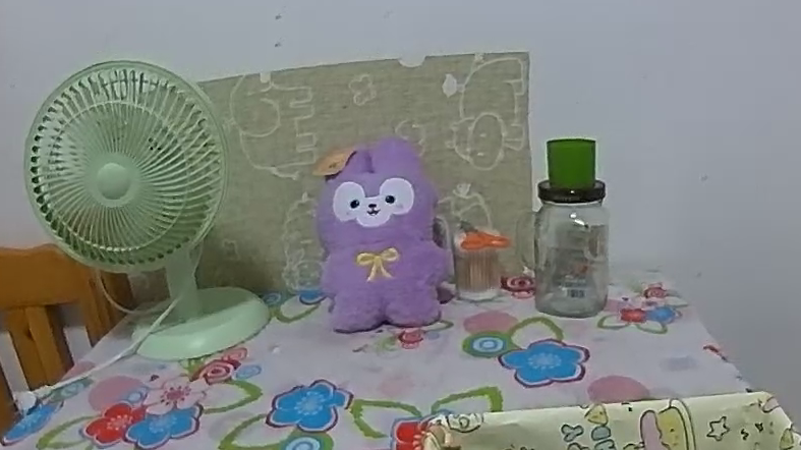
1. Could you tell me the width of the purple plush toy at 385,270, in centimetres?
12.5 cm or so.
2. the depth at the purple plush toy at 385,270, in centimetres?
The purple plush toy at 385,270 sits about 65.9 cm away.
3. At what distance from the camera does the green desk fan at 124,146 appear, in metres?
That's 0.507 m.
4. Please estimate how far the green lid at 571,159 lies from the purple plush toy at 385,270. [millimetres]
Around 226 mm, point to point.
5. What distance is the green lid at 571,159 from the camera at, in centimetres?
62.5 cm, roughly.
